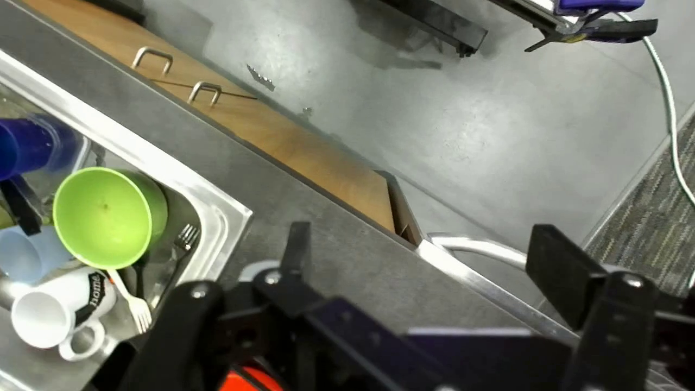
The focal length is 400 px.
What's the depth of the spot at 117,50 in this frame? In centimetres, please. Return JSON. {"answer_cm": 68.9}
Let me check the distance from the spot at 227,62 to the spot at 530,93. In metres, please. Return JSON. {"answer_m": 1.003}
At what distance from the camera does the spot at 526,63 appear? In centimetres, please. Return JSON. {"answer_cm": 127.8}
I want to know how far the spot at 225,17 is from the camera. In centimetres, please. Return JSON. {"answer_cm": 130.7}
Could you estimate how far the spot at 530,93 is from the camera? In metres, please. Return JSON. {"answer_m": 1.296}
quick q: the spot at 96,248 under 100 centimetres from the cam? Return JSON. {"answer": true}
